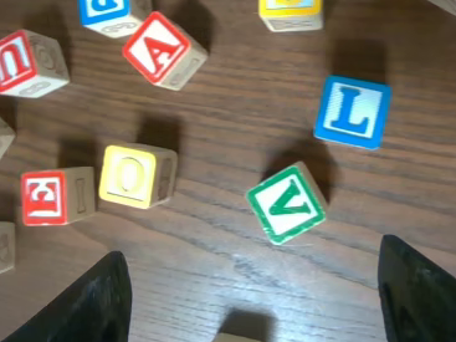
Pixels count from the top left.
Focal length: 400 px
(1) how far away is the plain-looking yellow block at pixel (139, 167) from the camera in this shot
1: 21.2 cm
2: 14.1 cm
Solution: 1: 21.2 cm
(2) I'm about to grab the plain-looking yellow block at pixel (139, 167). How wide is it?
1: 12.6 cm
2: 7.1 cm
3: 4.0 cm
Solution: 3: 4.0 cm
